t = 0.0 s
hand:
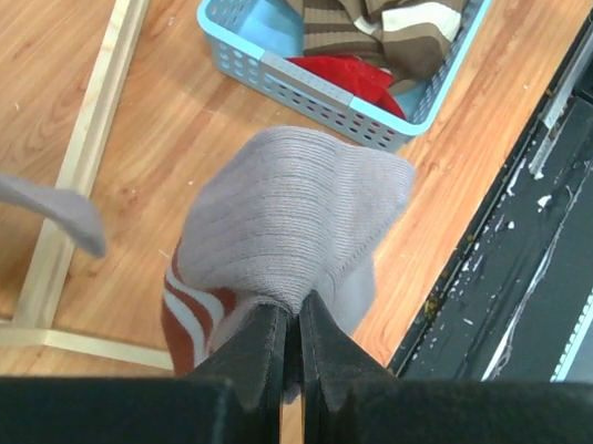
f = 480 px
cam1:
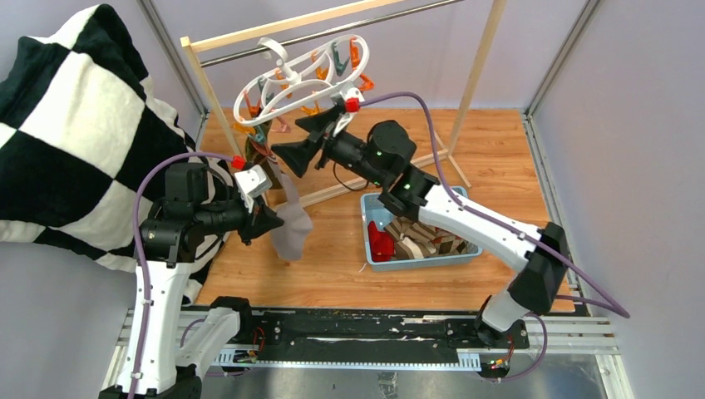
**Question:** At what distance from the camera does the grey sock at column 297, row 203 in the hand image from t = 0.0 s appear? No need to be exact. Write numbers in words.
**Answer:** One hundred twenty-one millimetres.

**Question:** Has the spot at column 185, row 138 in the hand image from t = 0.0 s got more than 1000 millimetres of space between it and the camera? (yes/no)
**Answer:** No.

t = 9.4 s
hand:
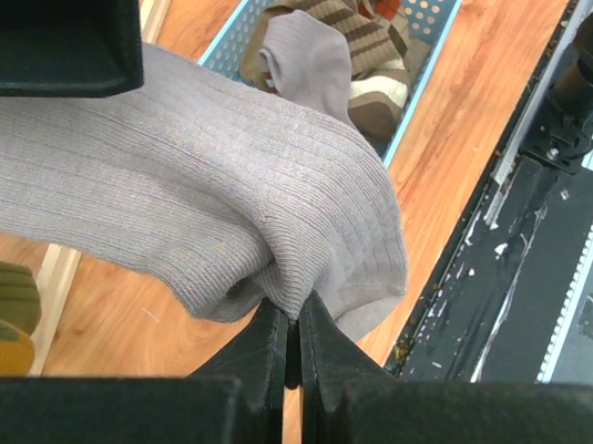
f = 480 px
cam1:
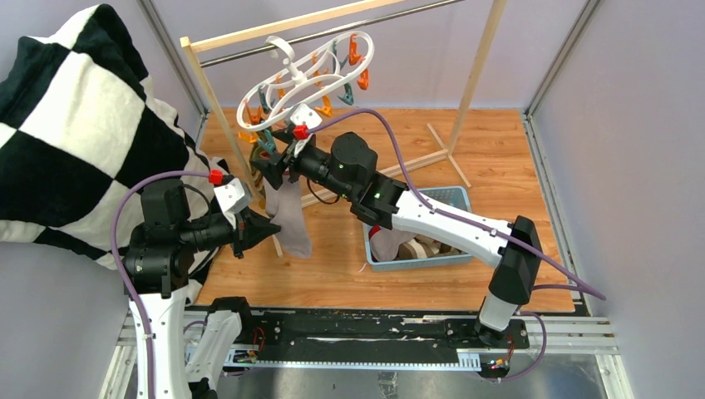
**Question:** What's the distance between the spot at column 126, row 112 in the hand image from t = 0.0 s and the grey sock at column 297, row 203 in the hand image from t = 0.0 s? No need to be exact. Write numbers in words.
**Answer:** Three hundred seventy-six millimetres.

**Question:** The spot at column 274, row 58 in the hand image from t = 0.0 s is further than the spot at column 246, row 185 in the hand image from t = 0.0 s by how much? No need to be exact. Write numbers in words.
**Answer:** Two hundred fifty-eight millimetres.

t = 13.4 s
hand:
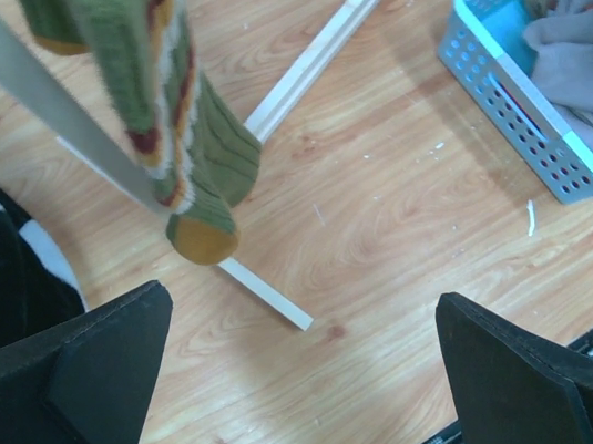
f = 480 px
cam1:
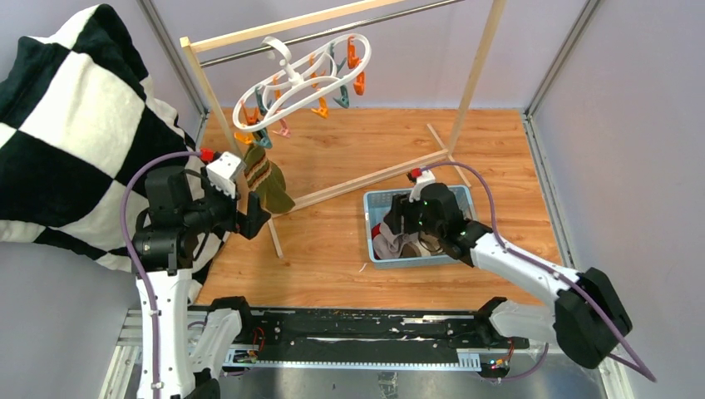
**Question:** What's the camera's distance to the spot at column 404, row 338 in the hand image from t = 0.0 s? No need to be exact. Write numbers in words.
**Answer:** Four hundred twenty-five millimetres.

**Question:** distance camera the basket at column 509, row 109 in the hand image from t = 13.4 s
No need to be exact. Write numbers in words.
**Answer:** Four hundred sixteen millimetres.

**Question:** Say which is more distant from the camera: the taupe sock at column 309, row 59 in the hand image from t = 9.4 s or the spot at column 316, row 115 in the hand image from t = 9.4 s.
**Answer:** The taupe sock at column 309, row 59 in the hand image from t = 9.4 s.

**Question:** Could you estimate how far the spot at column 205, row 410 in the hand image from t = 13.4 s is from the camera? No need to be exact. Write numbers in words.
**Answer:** Three hundred ninety-two millimetres.

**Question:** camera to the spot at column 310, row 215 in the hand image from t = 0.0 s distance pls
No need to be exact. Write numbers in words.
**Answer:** One hundred twenty-two millimetres.

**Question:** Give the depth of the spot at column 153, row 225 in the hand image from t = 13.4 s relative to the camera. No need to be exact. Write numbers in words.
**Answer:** Four hundred twenty-three millimetres.

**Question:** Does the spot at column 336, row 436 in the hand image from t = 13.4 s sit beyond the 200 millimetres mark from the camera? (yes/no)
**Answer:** Yes.

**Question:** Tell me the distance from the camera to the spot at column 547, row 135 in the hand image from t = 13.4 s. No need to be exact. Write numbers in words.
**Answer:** Three hundred eighty-four millimetres.

